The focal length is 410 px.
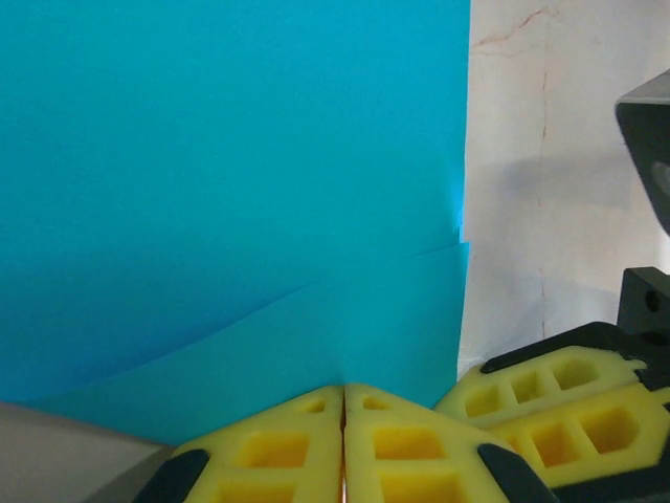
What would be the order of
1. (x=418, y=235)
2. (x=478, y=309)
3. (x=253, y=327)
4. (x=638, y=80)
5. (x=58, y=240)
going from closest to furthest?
(x=58, y=240) → (x=253, y=327) → (x=418, y=235) → (x=478, y=309) → (x=638, y=80)

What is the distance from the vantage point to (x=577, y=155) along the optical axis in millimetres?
152

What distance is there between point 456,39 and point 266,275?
7.2 cm

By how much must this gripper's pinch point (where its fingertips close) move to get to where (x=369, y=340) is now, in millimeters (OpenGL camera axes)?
(6, 14, -1)

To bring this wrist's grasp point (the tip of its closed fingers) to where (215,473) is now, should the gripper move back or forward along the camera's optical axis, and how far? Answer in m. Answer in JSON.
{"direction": "back", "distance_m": 0.036}

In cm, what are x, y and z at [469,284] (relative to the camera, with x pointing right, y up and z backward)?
(3.9, -1.0, -12.1)

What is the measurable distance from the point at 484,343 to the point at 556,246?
2.05 inches

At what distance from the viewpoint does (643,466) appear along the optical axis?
0.077 metres

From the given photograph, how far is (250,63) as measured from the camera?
0.217 feet

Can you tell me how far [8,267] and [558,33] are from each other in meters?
0.153

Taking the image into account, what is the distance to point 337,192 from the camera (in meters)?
0.082

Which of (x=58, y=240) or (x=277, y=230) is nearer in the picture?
(x=58, y=240)

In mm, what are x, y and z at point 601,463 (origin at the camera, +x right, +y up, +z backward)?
(53, -42, -81)

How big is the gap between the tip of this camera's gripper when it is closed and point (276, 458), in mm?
25

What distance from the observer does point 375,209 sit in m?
0.090

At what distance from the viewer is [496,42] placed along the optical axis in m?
0.109

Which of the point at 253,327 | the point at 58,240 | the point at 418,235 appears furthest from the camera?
the point at 418,235

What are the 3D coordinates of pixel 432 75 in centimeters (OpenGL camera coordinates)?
(2.2, 4.0, -9.4)

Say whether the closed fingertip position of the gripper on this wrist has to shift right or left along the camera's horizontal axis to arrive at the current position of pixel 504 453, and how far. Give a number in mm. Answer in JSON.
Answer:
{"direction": "right", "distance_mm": 24}

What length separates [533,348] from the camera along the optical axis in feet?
0.393

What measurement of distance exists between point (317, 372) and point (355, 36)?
0.222ft

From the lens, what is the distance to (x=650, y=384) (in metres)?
0.092

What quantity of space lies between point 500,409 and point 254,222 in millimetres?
82

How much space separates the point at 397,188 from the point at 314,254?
2.6 cm

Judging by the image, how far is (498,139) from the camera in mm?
118

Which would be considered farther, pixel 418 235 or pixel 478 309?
pixel 478 309

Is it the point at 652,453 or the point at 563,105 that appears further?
the point at 563,105
